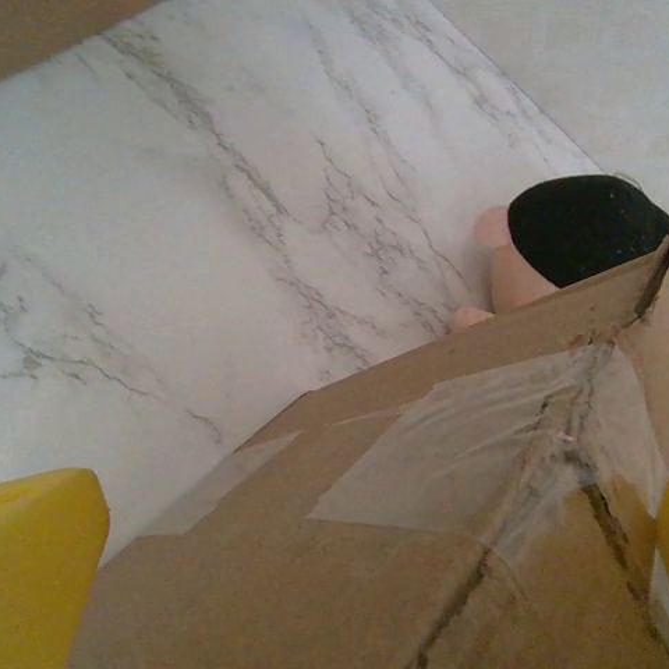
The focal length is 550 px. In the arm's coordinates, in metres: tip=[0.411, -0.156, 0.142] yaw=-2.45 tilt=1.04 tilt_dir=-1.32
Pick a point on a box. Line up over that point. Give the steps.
Box: pixel (446, 508)
Spot straight below the gripper: (306, 509)
Error right in the picture ~ 0.007 m
Error up in the picture ~ -0.002 m
Picture right, in the arm's axes = (cos(yaw), sin(yaw)) = (cos(-2.45), sin(-2.45)) = (-0.770, -0.638)
Picture up, in the arm's axes = (-sin(yaw), cos(yaw)) = (0.638, -0.770)
Move = error right * picture right + error up * picture up = 0.007 * (-0.770, -0.638) + (-0.002) * (0.638, -0.770) = (-0.007, -0.003) m
Goal = tip + move = (0.411, -0.156) + (-0.007, -0.003) = (0.404, -0.159) m
Length of the move = sqrt((-0.007)**2 + (-0.003)**2) = 0.008 m
Already lined up (within 0.02 m)? 0.008 < 0.02, so yes
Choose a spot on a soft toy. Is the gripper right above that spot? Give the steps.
Soft toy: pixel (569, 229)
Spot straight below the gripper: (306, 509)
Error right in the picture ~ 0.160 m
Error up in the picture ~ 0.146 m
Picture right, in the arm's axes = (cos(yaw), sin(yaw)) = (cos(-2.45), sin(-2.45)) = (-0.770, -0.638)
Picture up, in the arm's axes = (-sin(yaw), cos(yaw)) = (0.638, -0.770)
Move = error right * picture right + error up * picture up = 0.160 * (-0.770, -0.638) + 0.146 * (0.638, -0.770) = (-0.030, -0.214) m
Goal = tip + move = (0.411, -0.156) + (-0.030, -0.214) = (0.381, -0.370) m
Length of the move = sqrt((-0.030)**2 + (-0.214)**2) = 0.216 m
Lined up (within 0.02 m)? 0.216 >= 0.02, so no
